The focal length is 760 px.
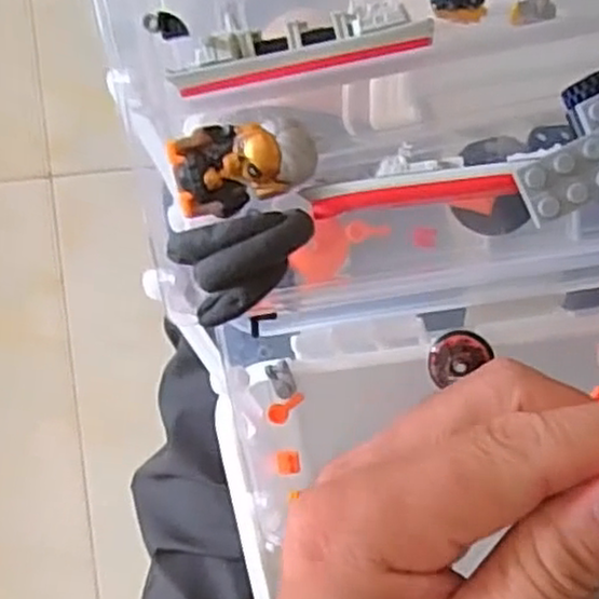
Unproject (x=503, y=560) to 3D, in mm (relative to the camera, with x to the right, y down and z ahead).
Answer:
(49, 62, 172)

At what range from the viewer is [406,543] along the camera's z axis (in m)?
0.167

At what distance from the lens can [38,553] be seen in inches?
45.88

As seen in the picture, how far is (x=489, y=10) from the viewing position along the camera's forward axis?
0.217 meters

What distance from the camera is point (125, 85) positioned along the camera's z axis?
0.759 ft

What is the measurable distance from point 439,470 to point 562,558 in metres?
0.036

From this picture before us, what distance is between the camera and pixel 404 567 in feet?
0.551

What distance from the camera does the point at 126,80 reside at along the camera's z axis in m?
0.233

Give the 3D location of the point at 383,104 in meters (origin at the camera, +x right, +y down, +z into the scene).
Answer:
(0.036, -0.080, 0.324)

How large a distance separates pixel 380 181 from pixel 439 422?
73 millimetres

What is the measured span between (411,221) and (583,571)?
13.4 centimetres

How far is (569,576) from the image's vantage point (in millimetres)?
166

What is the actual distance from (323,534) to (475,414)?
0.051 metres

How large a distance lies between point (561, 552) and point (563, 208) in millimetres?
85

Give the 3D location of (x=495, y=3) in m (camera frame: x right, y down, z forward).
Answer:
(0.055, -0.082, 0.216)

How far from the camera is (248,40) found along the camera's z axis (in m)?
0.224

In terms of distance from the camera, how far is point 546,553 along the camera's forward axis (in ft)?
0.548
